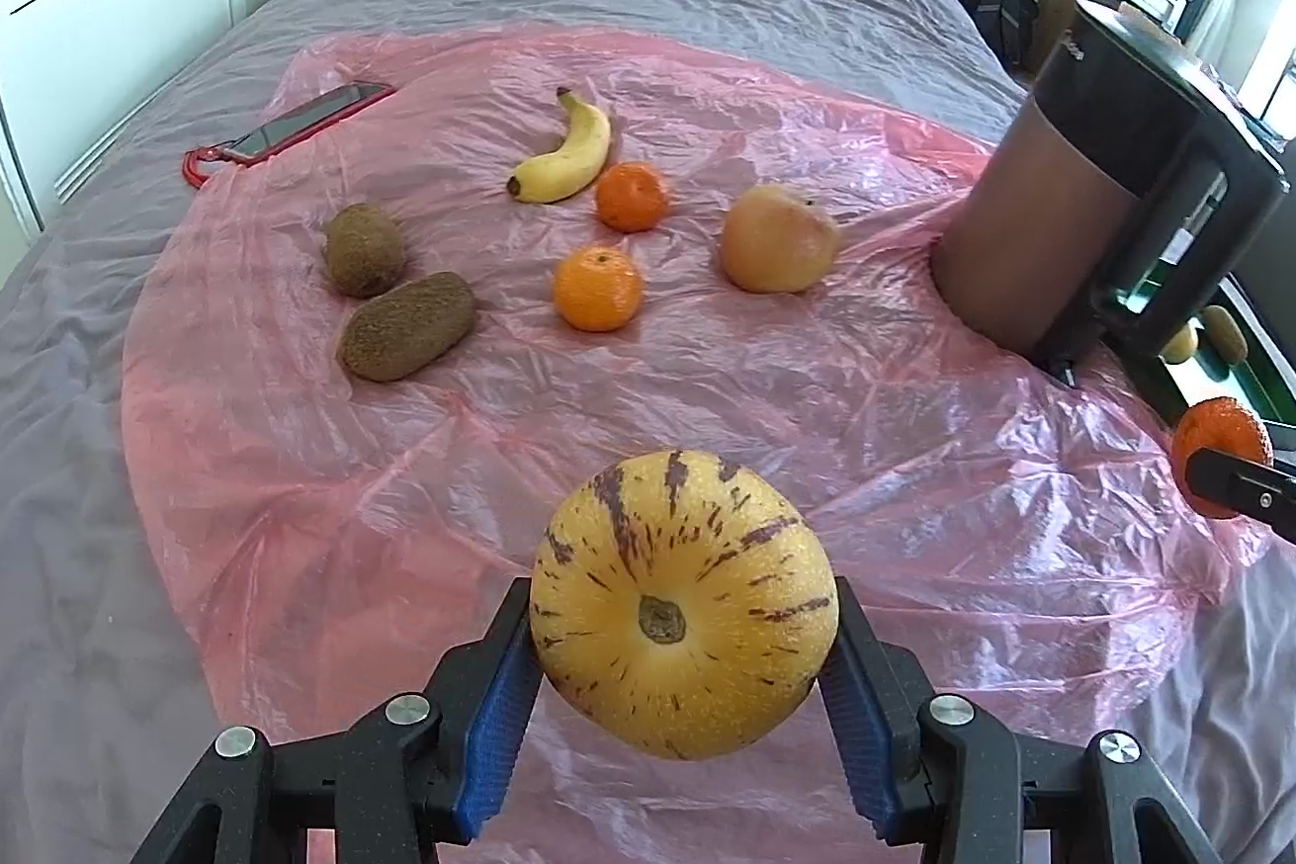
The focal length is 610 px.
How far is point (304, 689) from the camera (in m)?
0.17
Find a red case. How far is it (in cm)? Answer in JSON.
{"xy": [302, 123], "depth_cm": 40.3}
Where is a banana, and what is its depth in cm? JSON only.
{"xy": [566, 149], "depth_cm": 37.0}
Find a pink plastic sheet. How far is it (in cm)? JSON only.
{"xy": [919, 481], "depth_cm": 27.1}
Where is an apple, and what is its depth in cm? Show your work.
Location: (778, 238)
Endpoints: (726, 212), (823, 276)
Apparent span = √((823 - 726)² + (276 - 212)²) = 116 px
True span ≈ 6.7 cm
Depth = focal length × true span / apparent span = 610 × 6.7 / 116 = 35.2 cm
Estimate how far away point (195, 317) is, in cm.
25.7
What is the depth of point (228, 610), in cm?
17.8
